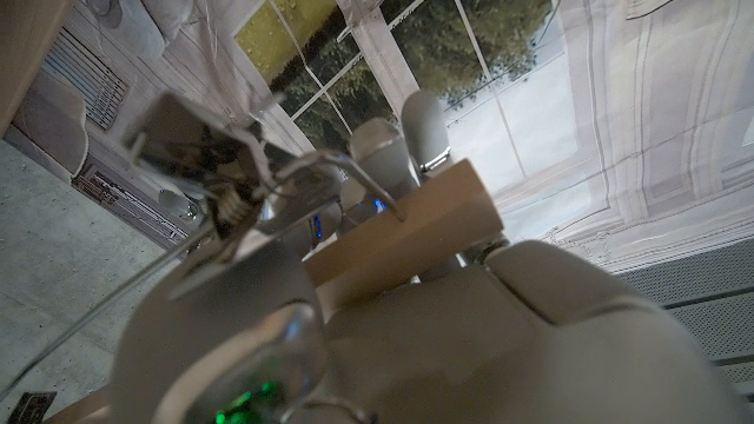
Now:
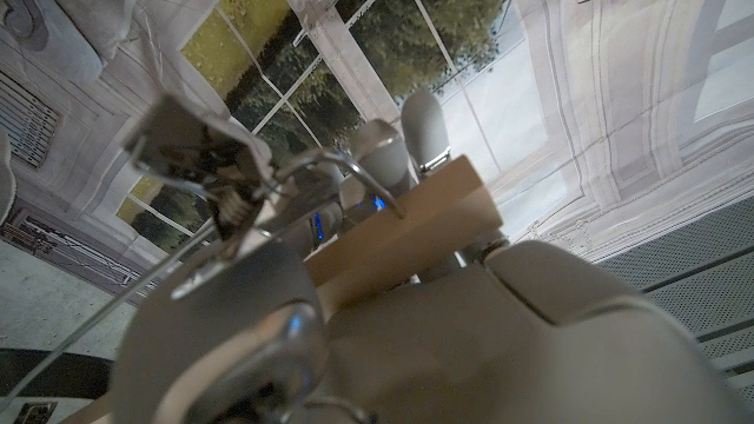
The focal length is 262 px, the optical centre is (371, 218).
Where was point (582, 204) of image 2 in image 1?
[606, 216]
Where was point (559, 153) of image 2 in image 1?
[587, 164]
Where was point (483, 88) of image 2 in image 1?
[516, 97]
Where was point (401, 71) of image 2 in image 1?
[436, 74]
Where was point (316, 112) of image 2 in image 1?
[352, 105]
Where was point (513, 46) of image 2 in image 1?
[550, 59]
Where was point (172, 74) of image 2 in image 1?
[224, 57]
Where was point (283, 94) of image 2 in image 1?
[323, 85]
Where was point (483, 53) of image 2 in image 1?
[520, 63]
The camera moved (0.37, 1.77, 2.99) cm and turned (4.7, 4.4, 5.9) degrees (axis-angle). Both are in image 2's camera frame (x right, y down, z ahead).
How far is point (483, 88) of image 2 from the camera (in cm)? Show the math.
Same point in image 1: (516, 97)
Lens distortion: small, but non-square pixels can throw off triangulation
Depth: about 32.0 cm
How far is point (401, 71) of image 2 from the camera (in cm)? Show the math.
Same point in image 1: (436, 74)
Lens distortion: small, but non-square pixels can throw off triangulation
Depth: about 30.9 cm
